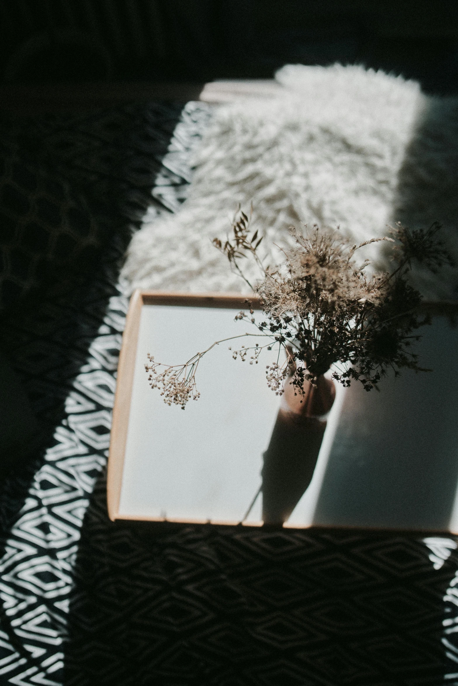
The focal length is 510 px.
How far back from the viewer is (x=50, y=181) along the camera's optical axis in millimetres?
1438

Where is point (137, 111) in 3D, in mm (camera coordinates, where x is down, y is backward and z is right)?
(-805, -1767, -320)

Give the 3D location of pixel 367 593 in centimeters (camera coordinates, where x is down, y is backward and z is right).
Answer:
(49, -99, 27)

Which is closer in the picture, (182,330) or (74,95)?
(182,330)

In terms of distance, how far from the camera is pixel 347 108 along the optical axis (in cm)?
184

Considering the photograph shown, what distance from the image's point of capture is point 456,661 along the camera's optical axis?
3.06ft

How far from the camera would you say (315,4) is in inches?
106

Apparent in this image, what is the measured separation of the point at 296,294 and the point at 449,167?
125 cm

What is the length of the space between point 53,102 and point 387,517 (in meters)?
2.07

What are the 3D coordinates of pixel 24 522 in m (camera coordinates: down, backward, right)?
(0.39, -1.09, -0.44)

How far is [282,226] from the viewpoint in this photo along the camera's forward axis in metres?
1.55

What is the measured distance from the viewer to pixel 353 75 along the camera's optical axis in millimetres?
2010

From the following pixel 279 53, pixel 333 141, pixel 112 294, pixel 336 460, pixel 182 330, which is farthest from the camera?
pixel 279 53

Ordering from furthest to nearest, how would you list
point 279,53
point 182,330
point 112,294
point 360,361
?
point 279,53
point 112,294
point 182,330
point 360,361

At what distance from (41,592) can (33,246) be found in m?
0.87

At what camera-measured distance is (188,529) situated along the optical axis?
106 cm

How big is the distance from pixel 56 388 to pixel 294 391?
711 mm

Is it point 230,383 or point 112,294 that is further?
point 112,294

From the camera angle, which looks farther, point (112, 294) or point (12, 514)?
point (112, 294)

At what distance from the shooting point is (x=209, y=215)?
5.22 ft

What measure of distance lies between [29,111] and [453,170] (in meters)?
1.67

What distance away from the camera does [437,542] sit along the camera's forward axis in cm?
102

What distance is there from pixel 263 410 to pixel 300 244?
0.44 meters
